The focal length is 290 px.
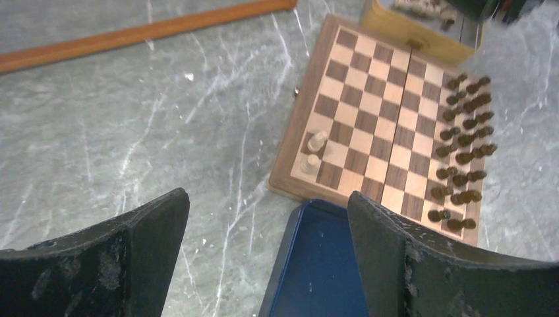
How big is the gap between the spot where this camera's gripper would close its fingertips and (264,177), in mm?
224

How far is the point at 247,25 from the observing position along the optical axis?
1.428ft

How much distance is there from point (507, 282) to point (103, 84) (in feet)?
1.43

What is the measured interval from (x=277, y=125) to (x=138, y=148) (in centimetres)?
18.2

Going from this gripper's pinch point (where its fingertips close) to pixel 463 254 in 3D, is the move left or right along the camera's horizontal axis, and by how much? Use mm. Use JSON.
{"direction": "right", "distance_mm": 51}

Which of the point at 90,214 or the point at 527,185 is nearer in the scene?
the point at 90,214

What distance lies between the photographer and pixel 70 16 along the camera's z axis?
0.39 meters

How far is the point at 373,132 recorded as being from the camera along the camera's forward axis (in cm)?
39.1

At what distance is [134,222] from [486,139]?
50.8 centimetres

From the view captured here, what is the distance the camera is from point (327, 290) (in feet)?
1.13

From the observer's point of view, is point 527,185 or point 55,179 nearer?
point 55,179

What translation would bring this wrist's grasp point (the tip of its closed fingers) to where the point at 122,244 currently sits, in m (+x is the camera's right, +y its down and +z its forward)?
(-0.042, 0.008, -0.063)

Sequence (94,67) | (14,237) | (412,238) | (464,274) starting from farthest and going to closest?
(94,67)
(14,237)
(412,238)
(464,274)

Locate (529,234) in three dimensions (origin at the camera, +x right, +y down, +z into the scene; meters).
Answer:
(0.373, 0.109, 0.418)

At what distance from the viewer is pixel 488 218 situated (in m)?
0.41

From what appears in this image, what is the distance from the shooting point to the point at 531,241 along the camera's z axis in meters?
0.41

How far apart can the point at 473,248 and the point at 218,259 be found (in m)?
0.30

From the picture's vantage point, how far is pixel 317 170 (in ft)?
1.19

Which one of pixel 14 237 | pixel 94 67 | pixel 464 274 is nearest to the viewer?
pixel 464 274

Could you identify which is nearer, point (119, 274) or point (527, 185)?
point (119, 274)

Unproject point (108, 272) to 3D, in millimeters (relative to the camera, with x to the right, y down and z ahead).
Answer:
(-48, 32, 79)

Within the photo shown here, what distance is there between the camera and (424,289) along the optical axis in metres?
0.07

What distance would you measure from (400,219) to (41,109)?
16.71 inches

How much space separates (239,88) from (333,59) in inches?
5.68

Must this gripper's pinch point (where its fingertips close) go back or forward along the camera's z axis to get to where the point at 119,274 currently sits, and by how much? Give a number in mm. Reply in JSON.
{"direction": "back", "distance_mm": 64}

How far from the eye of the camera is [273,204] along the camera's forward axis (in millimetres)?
365

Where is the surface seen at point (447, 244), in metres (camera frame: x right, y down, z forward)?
(0.047, 0.024, 0.079)
